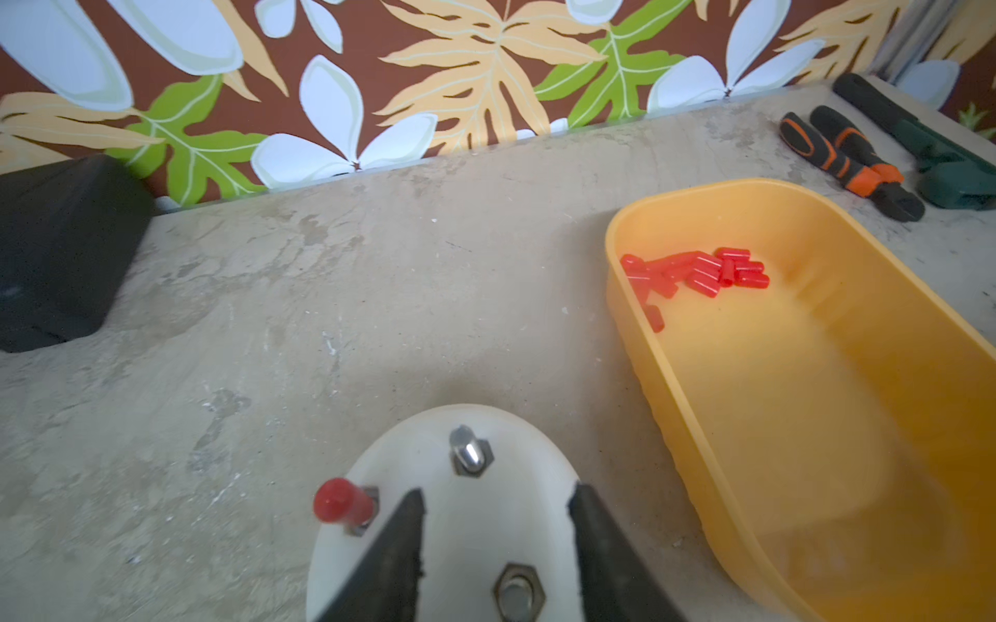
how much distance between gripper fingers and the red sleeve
4.5 cm
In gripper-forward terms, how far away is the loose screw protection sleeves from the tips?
20.5 cm
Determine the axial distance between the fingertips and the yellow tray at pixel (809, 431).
10.4 cm
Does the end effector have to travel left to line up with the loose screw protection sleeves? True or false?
false
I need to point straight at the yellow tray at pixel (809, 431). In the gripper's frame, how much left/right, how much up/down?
right: 19.7 cm and down: 7.5 cm
